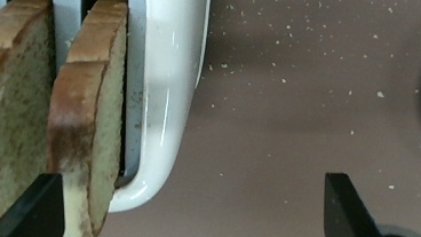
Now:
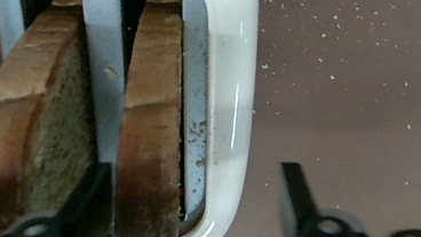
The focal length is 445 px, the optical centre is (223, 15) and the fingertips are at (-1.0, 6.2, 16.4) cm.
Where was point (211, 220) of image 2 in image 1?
[143, 175]
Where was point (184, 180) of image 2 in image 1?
[125, 140]
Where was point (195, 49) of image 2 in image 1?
[137, 32]
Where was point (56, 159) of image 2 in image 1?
[16, 102]
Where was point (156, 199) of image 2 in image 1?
[77, 125]
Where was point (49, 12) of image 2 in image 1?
out of view
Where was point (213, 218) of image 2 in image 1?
[146, 173]
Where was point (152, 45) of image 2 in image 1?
[98, 21]
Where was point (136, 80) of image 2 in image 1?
[78, 44]
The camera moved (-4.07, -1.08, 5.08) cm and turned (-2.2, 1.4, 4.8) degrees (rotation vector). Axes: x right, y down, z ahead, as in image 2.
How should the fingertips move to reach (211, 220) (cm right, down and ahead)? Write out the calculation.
Match in image 1: (143, 175)
Lens distortion: small
Corrected for the turn = (143, 175) rotated by (2.2, -1.4, -4.8) degrees = (146, 163)
Disparity in x = 146 - 211 = -65 px
Pixels from centre = 146 - 223 = -77 px
Depth = (focal length * move right - pixels from centre * move ahead) / disparity = (445 * (-4.07) - (-77) * 5.08) / (-65) = (-1811.15 - (-391.16)) / (-65) = -1419.99 / (-65) = 21.8 cm
Right of the camera = (x - centre x) * depth / focal length = (211 - 223) * 21.8 / 445 = -0.6 cm
Down from the camera = (y - centre y) * depth / focal length = (220 - 15) * 21.8 / 445 = 10.0 cm
Offset = (right, down, depth) - fingertips = (-0.6, 10.0, 21.8) - (-1.0, 6.2, 16.4) = (0.4, 3.8, 5.4) cm
Is that point where the fingertips would close? no
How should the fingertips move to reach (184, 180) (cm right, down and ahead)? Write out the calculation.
Match in image 1: (125, 140)
Lens distortion: small
Corrected for the turn = (125, 140) rotated by (2.2, -1.4, -4.8) degrees = (125, 131)
Disparity in x = 125 - 184 = -59 px
Pixels from centre = 125 - 223 = -98 px
Depth = (focal length * move right - pixels from centre * move ahead) / disparity = (445 * (-4.07) - (-98) * 5.08) / (-59) = (-1811.15 - (-497.84)) / (-59) = -1313.31 / (-59) = 22.3 cm
Right of the camera = (x - centre x) * depth / focal length = (184 - 223) * 22.3 / 445 = -2.0 cm
Down from the camera = (y - centre y) * depth / focal length = (180 - 15) * 22.3 / 445 = 8.3 cm
Offset = (right, down, depth) - fingertips = (-2.0, 8.3, 22.3) - (-1.0, 6.2, 16.4) = (-1.0, 2.1, 5.9) cm
Is that point where the fingertips would close? no
